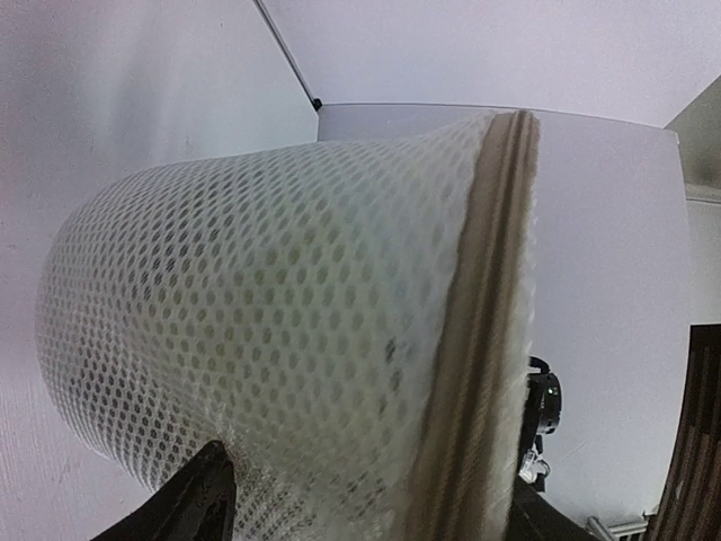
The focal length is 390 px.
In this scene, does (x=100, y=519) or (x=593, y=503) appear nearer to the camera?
(x=100, y=519)

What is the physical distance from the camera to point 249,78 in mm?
480

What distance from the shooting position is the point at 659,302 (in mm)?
719

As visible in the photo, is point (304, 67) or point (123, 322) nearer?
point (123, 322)

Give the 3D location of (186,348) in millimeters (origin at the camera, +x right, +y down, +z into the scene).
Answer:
(-40, 20, 86)

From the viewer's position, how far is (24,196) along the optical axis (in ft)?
0.573

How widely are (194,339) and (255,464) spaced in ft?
0.108

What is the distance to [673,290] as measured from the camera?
2.340ft

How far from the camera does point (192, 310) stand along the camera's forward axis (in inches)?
3.39

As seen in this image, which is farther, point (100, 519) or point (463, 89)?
point (463, 89)

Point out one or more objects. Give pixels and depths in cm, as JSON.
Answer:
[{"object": "bag", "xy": [282, 304], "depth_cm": 7.7}]

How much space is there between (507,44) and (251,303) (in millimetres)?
739

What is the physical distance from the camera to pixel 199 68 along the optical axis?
35.9 cm

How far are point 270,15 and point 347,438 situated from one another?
0.688 m

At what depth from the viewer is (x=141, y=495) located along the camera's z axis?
10.82 inches

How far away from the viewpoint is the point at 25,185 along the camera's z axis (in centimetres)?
17.5

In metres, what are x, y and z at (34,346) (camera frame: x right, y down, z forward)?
(-0.203, 0.052, 0.184)

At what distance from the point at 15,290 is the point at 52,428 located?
0.324 ft
